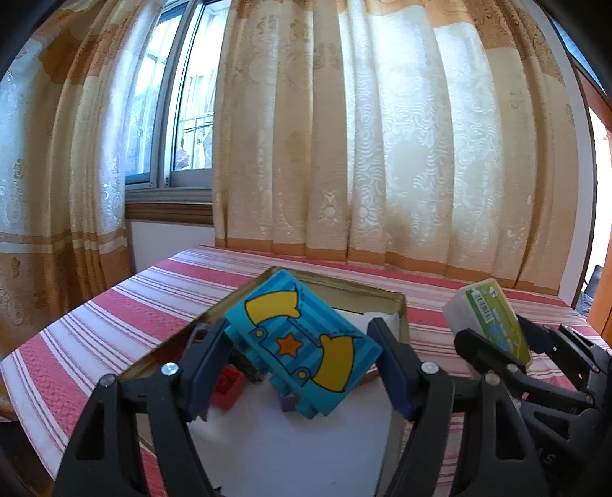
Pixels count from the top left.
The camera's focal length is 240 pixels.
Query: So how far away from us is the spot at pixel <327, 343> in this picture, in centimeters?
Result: Close to 9.1 centimeters.
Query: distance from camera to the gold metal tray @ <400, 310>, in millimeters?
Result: Depth: 284 millimeters.
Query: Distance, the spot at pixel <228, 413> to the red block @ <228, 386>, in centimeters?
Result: About 2.4 centimeters apart.
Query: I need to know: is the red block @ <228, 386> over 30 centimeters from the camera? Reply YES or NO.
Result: NO
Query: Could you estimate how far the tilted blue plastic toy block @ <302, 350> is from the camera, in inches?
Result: It's about 3.5 inches away.
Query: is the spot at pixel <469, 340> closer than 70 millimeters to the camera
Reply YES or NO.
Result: NO
